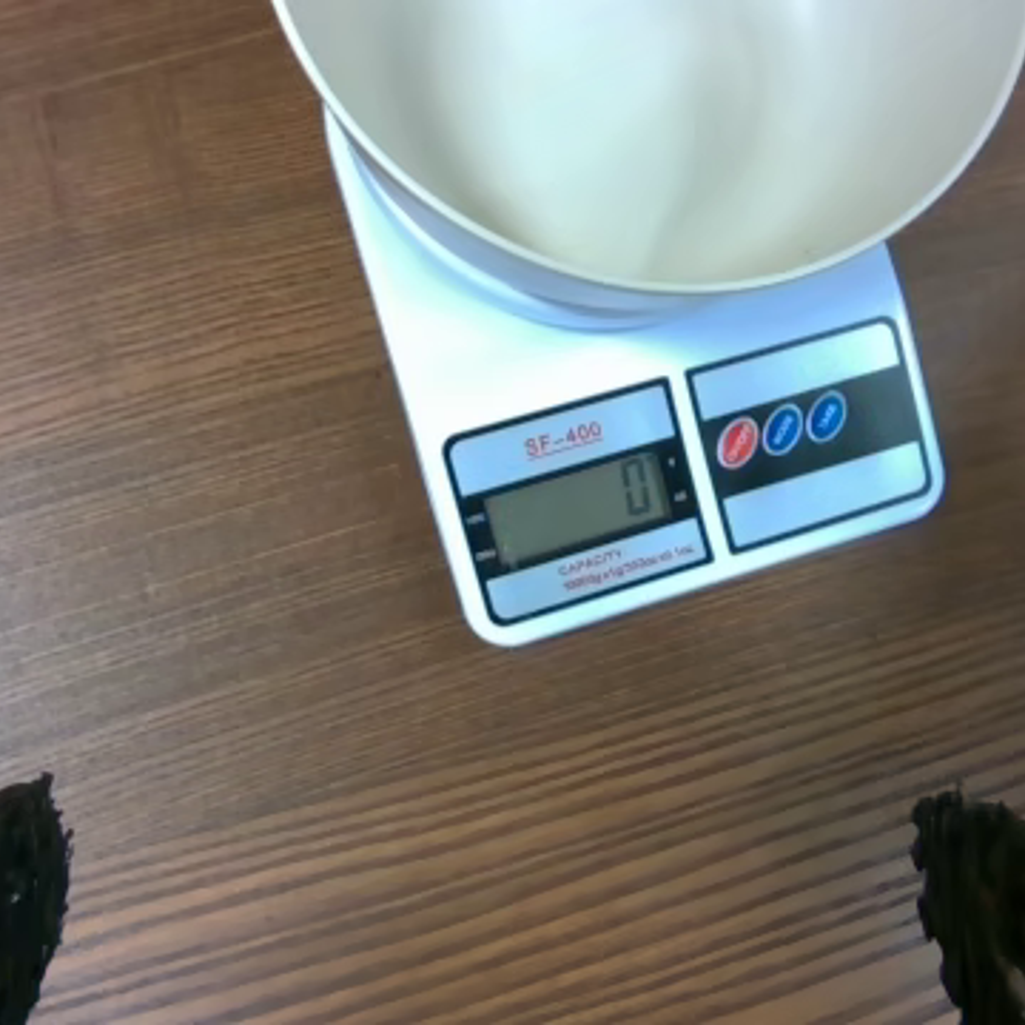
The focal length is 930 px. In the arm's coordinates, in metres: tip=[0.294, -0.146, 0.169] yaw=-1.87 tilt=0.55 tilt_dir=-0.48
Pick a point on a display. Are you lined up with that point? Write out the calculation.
Display: pixel (590, 502)
Where the gripper would land: (445, 680)
Offset right in the image ≈ 0.039 m
Offset up in the image ≈ 0.052 m
Image right, in the arm's axes = (cos(yaw), sin(yaw)) = (cos(-1.87), sin(-1.87)) = (-0.295, -0.956)
Image up, in the arm's axes = (-sin(yaw), cos(yaw)) = (0.956, -0.295)
Move = offset right × image right + offset up × image up = 0.039 × (-0.295, -0.956) + 0.052 × (0.956, -0.295) = (0.038, -0.053) m
New position = tip + move = (0.294, -0.146) + (0.038, -0.053) = (0.332, -0.199) m
Length of the move = √(0.038² + (-0.053)²) = 0.065 m
Lined up (within 0.02 m)? 0.065 ≥ 0.02, so no
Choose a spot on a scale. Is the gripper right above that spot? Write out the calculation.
Scale: pixel (656, 456)
Where the gripper would land: (445, 680)
Offset right in the image ≈ 0.058 m
Offset up in the image ≈ 0.065 m
Image right, in the arm's axes = (cos(yaw), sin(yaw)) = (cos(-1.87), sin(-1.87)) = (-0.295, -0.956)
Image up, in the arm's axes = (-sin(yaw), cos(yaw)) = (0.956, -0.295)
Move = offset right × image right + offset up × image up = 0.058 × (-0.295, -0.956) + 0.065 × (0.956, -0.295) = (0.045, -0.075) m
New position = tip + move = (0.294, -0.146) + (0.045, -0.075) = (0.339, -0.221) m
Length of the move = √(0.045² + (-0.075)²) = 0.087 m
Lined up (within 0.02 m)? 0.087 ≥ 0.02, so no
